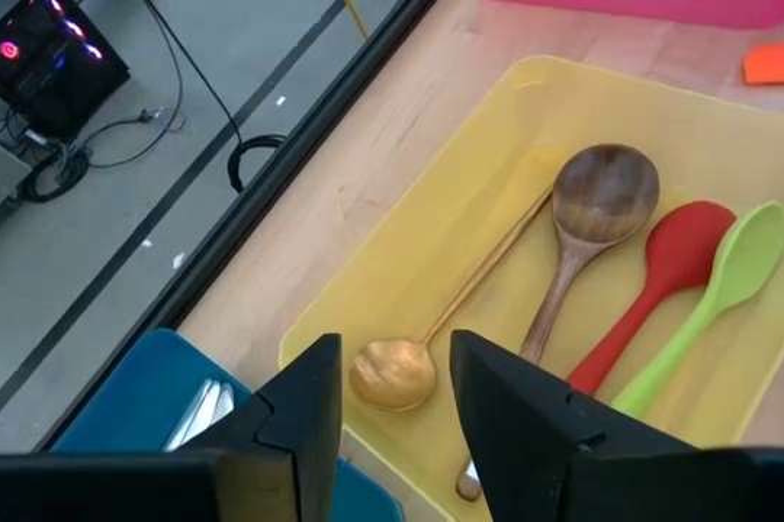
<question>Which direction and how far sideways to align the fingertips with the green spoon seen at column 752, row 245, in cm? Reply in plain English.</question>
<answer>To be in line with the green spoon seen at column 752, row 245, the fingertips should slide 20.3 cm to the right.</answer>
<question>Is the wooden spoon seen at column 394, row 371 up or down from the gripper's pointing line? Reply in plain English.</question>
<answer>In gripper coordinates, pointing straight at the wooden spoon seen at column 394, row 371 requires the gripper to move down.</answer>
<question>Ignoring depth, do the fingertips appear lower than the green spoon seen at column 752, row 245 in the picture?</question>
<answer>Yes.</answer>
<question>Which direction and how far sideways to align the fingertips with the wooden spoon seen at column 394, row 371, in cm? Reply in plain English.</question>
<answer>To be in line with the wooden spoon seen at column 394, row 371, the fingertips should slide 1.6 cm to the right.</answer>
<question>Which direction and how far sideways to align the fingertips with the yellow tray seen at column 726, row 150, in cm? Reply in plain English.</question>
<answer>To be in line with the yellow tray seen at column 726, row 150, the fingertips should slide 23.5 cm to the right.</answer>
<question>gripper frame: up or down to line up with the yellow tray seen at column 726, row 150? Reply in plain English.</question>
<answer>In gripper coordinates, the vertical direction toward the yellow tray seen at column 726, row 150 is up.</answer>
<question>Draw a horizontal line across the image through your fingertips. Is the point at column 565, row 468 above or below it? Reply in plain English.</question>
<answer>In the image, the point at column 565, row 468 is below the fingertips.</answer>
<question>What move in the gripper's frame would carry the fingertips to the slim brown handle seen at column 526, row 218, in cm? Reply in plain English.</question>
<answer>In gripper coordinates, the offset from the fingertips to the slim brown handle seen at column 526, row 218 is 10.9 cm to the right, 2.2 cm down and 21.1 cm forward.</answer>
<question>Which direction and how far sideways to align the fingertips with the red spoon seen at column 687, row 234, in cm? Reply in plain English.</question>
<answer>To be in line with the red spoon seen at column 687, row 234, the fingertips should slide 17.9 cm to the right.</answer>
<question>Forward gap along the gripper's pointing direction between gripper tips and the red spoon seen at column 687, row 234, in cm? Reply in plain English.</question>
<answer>The fingertips would draw level with the red spoon seen at column 687, row 234 after a forward move of 15.4 cm.</answer>
